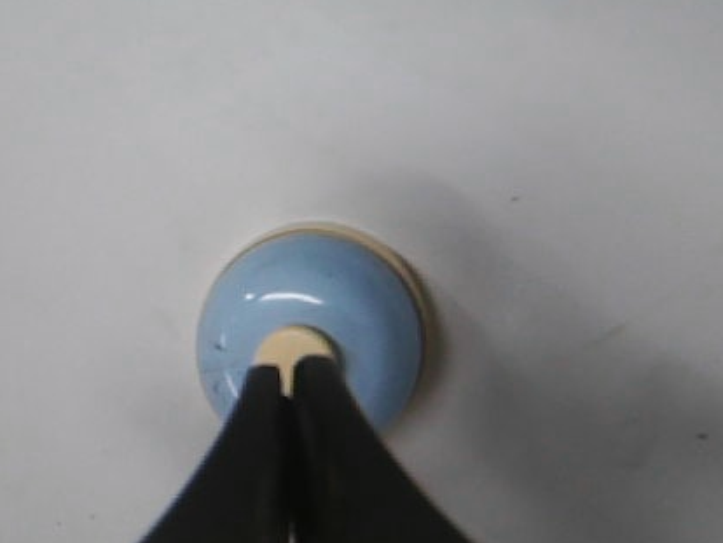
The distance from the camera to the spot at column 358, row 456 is 9.0 cm.
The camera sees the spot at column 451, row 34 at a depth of 23.7 cm.
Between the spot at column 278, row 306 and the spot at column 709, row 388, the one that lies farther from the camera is the spot at column 709, row 388.
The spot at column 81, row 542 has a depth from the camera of 25.3 cm.
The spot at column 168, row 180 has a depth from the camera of 24.2 cm.
